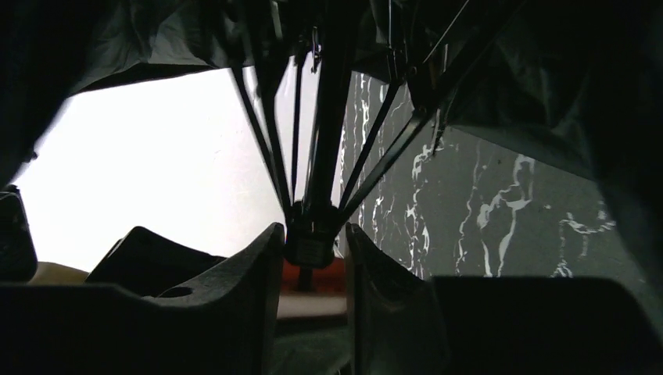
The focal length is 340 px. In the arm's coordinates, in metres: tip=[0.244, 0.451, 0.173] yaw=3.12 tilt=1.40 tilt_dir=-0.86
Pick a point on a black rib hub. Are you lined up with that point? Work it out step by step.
Black rib hub: at (311, 230)
Going straight down, the gripper lands at: (579, 216)
Error right in the image ≈ 0.014 m, after correcting for the viewing angle (in raw pixels, the point is left of the landing spot)
Error up in the image ≈ 0.002 m
Image right, in the arm's axes = (cos(yaw), sin(yaw)) = (cos(3.12), sin(3.12)) = (-1.000, 0.022)
Image up, in the arm's axes = (-sin(yaw), cos(yaw)) = (-0.022, -1.000)
Move = error right × image right + error up × image up = 0.014 × (-1.000, 0.022) + 0.002 × (-0.022, -1.000) = (-0.014, -0.002) m
Target = tip + move = (0.244, 0.451) + (-0.014, -0.002) = (0.230, 0.449) m
Distance to move = √((-0.014)² + (-0.002)²) = 0.014 m
Lined up (within 0.02 m)? 0.014 < 0.02, so yes
